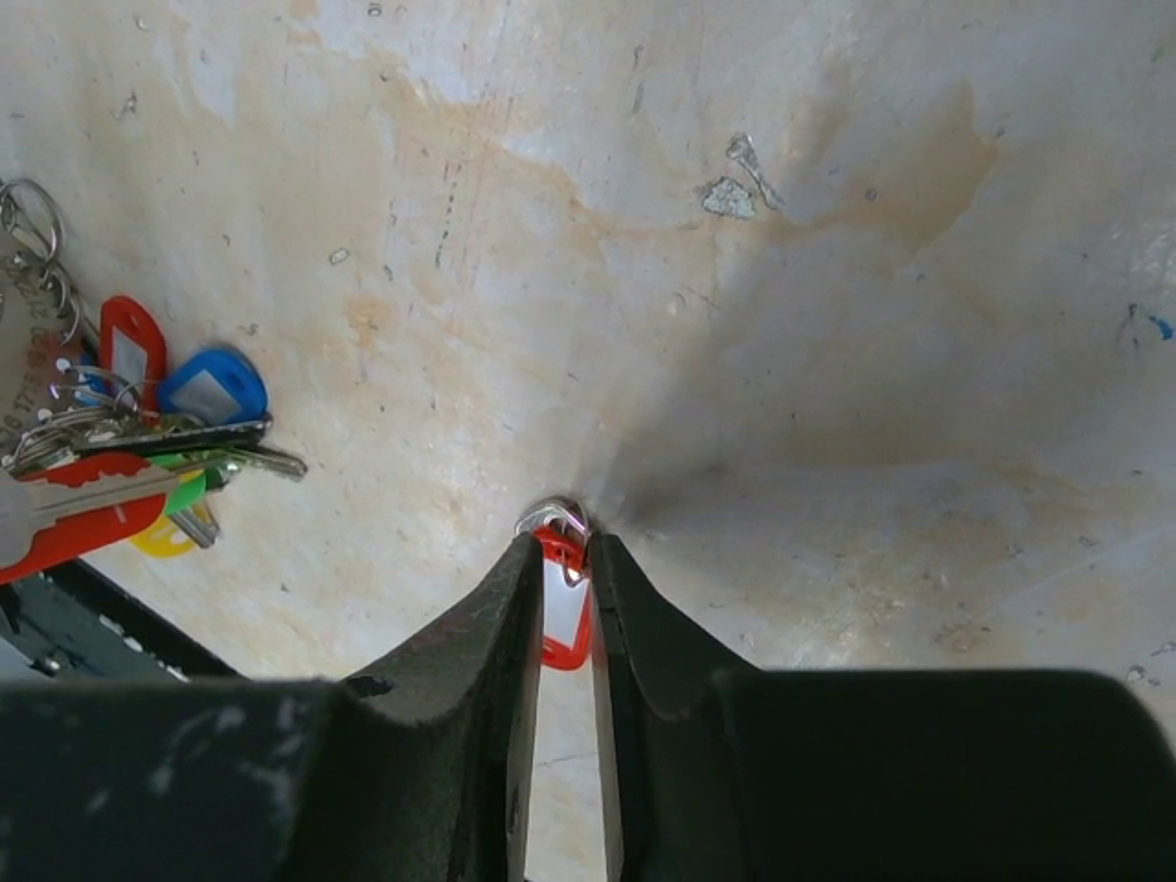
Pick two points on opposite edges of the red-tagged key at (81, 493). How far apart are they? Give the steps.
Physical size ≈ 2.3 cm
Edges: (76, 463), (92, 549)
Apparent size = √((92 − 76)² + (549 − 463)²) = 87 px
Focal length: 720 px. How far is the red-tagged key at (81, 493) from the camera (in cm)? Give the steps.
Depth = focal length × physical size / apparent size = 720 × 2.3 / 87 = 19.0 cm
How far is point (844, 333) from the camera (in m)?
0.111
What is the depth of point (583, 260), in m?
0.126
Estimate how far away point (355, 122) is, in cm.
13.3
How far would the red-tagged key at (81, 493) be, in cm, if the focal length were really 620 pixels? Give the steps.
Depth = focal length × physical size / apparent size = 620 × 2.3 / 87 = 16.4 cm
